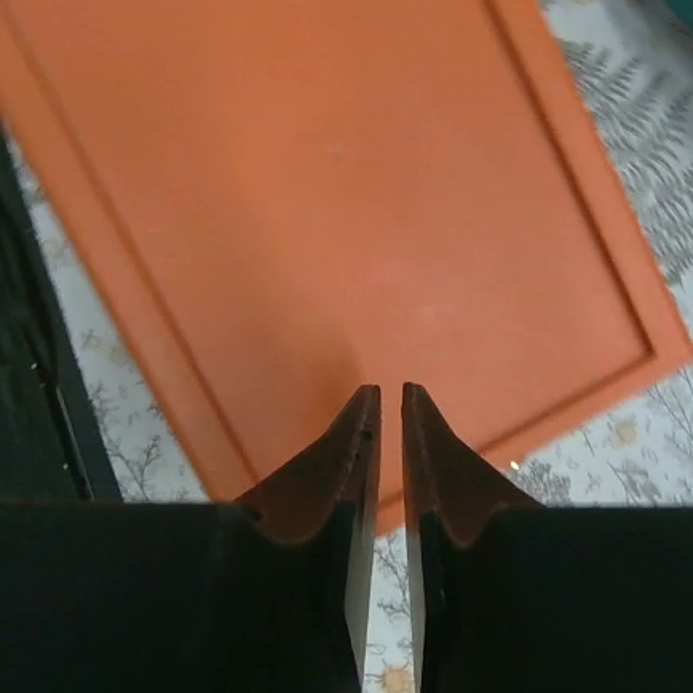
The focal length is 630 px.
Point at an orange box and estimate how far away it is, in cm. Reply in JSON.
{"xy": [312, 146], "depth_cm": 19.2}
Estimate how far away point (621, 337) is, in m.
0.208
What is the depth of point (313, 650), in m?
0.073
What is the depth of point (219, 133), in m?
0.188
